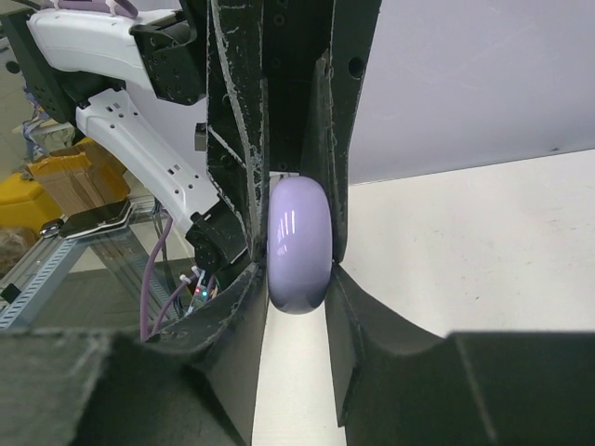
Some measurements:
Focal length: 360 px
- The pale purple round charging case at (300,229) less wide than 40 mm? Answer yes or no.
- Yes.
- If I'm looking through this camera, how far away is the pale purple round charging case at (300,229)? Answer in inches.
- Approximately 4.4 in.
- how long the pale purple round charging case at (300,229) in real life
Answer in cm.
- 4.6 cm.
